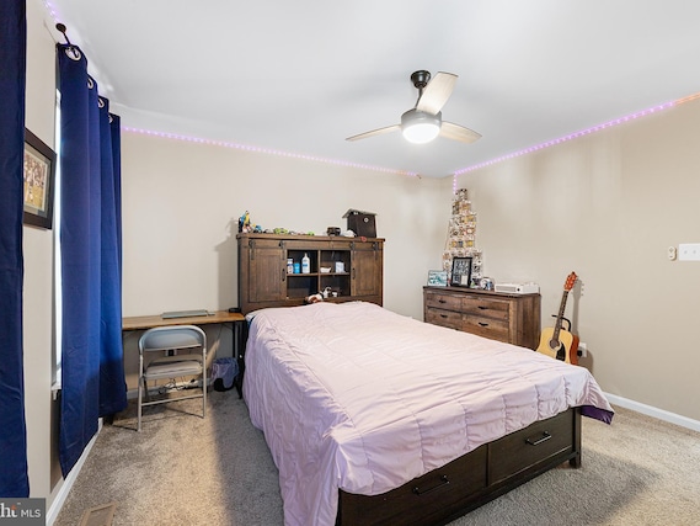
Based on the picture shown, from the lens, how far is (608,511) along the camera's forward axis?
1.58m

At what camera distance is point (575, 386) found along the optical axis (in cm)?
177

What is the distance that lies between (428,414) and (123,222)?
10.4 feet

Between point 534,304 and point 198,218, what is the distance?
12.0 ft

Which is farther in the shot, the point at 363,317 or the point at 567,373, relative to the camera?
the point at 363,317

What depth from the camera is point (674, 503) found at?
5.38 ft

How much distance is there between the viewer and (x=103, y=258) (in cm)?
235

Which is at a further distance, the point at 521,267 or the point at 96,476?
the point at 521,267

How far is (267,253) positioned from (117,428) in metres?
1.83

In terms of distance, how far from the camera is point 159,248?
3.17 m

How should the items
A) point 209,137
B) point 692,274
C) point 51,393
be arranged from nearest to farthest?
point 51,393 < point 692,274 < point 209,137

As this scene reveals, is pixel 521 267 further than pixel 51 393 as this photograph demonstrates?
Yes

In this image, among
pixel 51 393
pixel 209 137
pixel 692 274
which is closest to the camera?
pixel 51 393

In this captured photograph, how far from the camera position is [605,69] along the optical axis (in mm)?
2082

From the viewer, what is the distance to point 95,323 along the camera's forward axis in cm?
199

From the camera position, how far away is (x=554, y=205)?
3324mm

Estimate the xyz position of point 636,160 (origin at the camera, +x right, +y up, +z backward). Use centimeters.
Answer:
(247, 88, -273)

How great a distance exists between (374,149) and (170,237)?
2318 millimetres

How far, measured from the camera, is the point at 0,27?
41.7 inches

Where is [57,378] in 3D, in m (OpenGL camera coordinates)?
(-1.63, -0.64, -1.81)

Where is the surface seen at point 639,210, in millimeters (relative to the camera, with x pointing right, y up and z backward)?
(2477, 453, -2710)

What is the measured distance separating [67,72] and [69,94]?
0.12 m

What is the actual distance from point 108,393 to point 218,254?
153 centimetres
